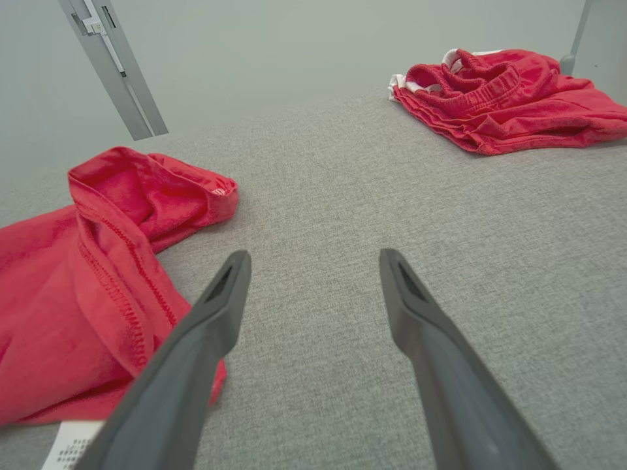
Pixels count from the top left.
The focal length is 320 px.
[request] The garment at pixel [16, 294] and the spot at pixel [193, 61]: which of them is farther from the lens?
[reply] spot at pixel [193, 61]
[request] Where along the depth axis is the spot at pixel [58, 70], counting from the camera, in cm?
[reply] 57.5
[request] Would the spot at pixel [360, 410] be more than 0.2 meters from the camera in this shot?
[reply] no
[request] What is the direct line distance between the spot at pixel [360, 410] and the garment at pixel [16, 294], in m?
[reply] 0.209
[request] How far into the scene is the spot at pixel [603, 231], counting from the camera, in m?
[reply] 0.189
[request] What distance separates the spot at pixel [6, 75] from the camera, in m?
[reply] 0.559
